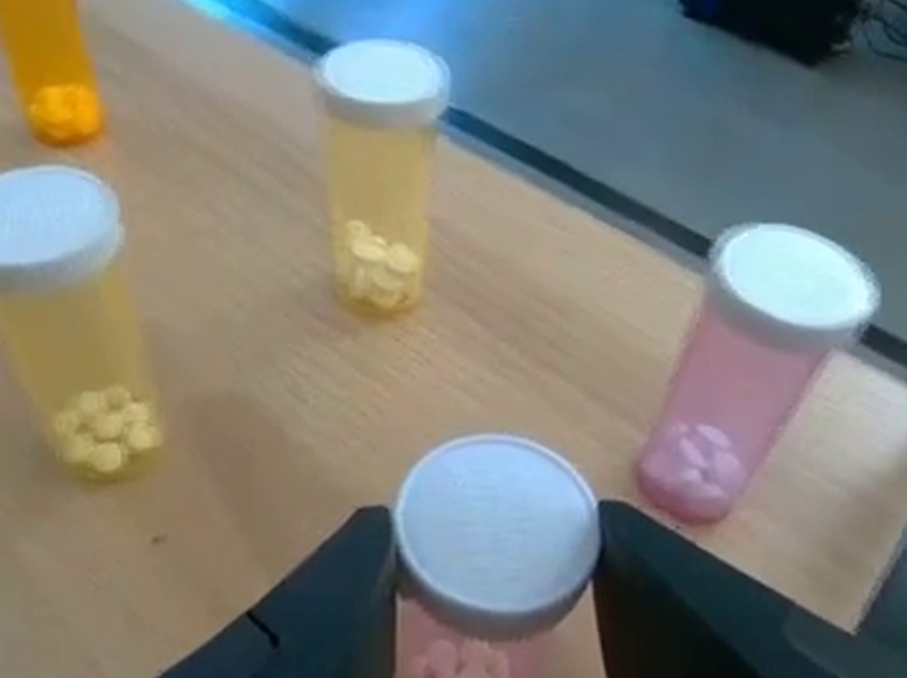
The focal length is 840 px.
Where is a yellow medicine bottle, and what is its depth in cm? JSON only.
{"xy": [34, 224], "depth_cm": 13.5}
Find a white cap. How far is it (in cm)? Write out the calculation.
Location: (497, 502)
Opposite edges: (396, 536), (599, 536)
Apparent span = 599 - 396 = 203 px
Actual span ≈ 2.4 cm
Distance from the camera = focal length × actual span / apparent span = 840 × 2.4 / 203 = 9.9 cm
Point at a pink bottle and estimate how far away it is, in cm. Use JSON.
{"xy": [787, 306], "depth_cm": 13.2}
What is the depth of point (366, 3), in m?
2.45
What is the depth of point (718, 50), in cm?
240.3
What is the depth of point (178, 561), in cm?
16.6
